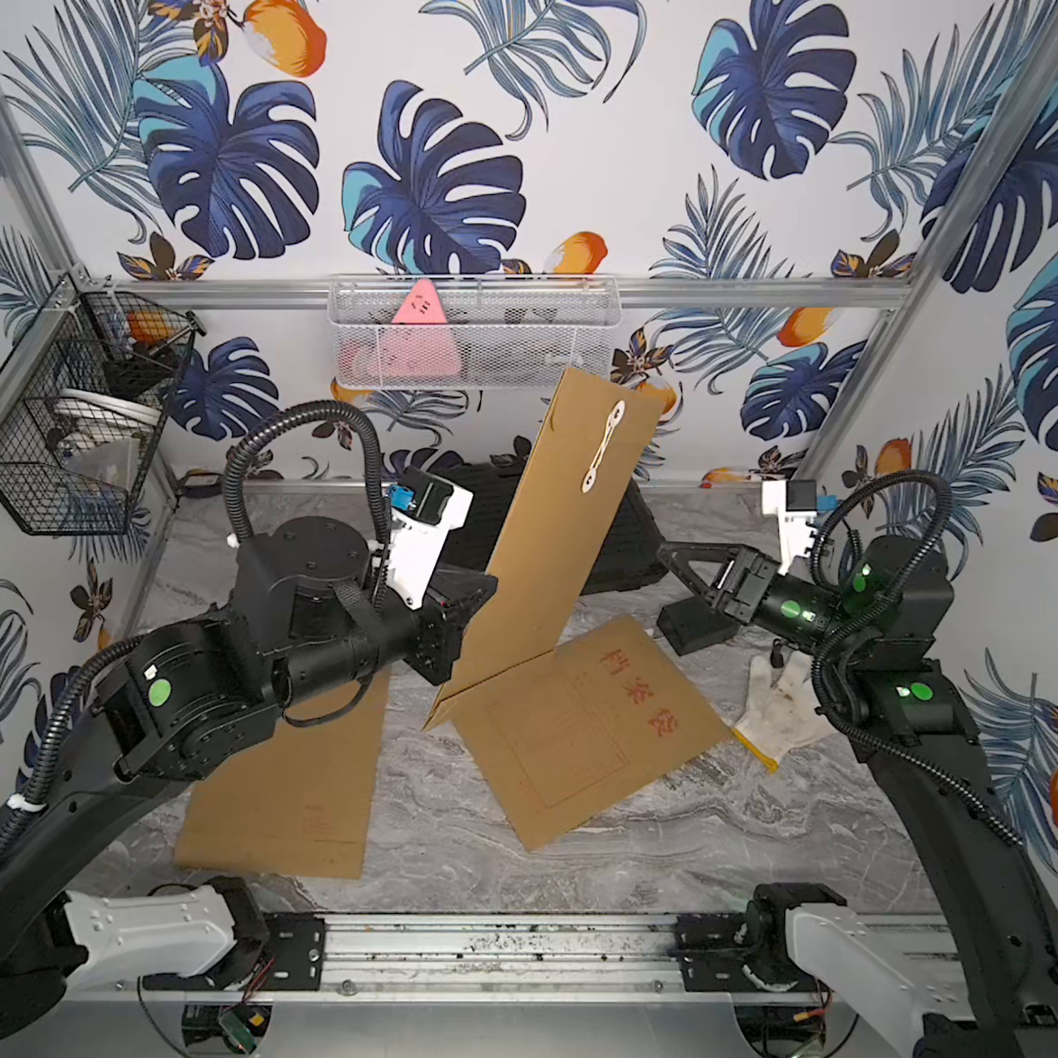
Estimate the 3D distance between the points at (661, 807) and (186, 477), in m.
0.997
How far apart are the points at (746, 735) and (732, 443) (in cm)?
55.5
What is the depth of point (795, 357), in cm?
106.2
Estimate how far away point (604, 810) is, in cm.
87.0
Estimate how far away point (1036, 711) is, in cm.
75.3
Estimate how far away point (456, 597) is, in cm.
46.6
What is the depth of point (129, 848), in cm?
84.1
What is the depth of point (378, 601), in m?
0.459
